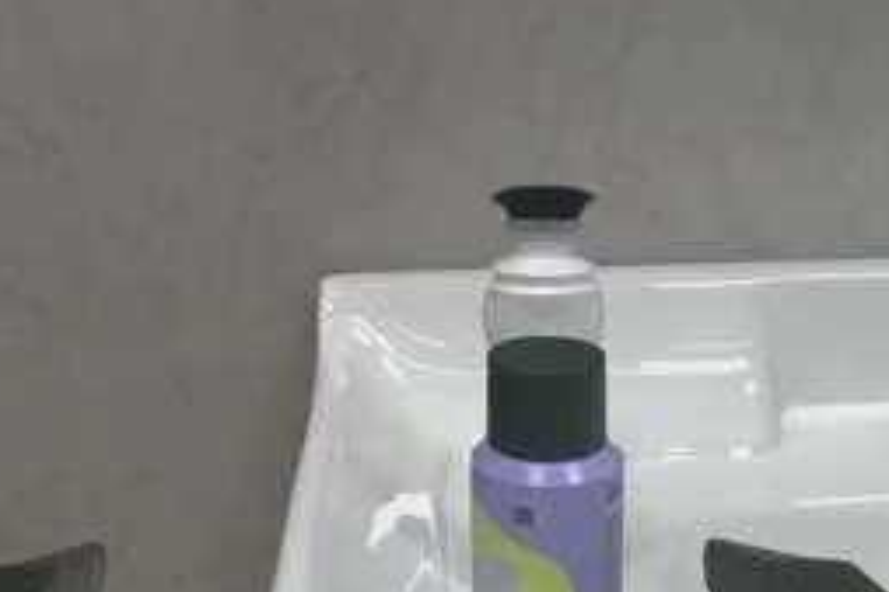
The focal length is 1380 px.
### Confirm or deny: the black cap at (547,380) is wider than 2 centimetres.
yes

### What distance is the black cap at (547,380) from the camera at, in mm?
390 millimetres

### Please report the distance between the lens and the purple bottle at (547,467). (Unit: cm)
39 centimetres

